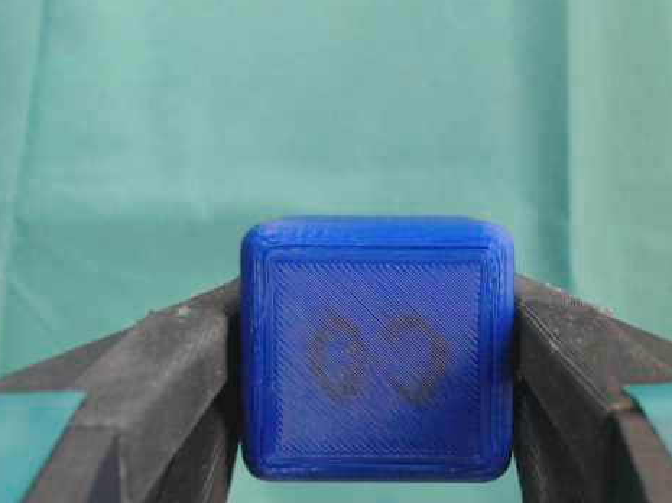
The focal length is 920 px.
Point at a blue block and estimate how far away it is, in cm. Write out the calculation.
Pixel: (377, 321)
Edges: (242, 347), (510, 349)
Size in the image = √((510 - 242)² + (349 - 347)²) = 268 px
Actual size ≈ 4.0 cm
Depth = focal length · actual size / size in the image = 920 · 4.0 / 268 = 13.7 cm
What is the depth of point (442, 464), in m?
0.139
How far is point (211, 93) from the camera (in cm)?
41.6
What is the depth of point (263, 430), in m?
0.138
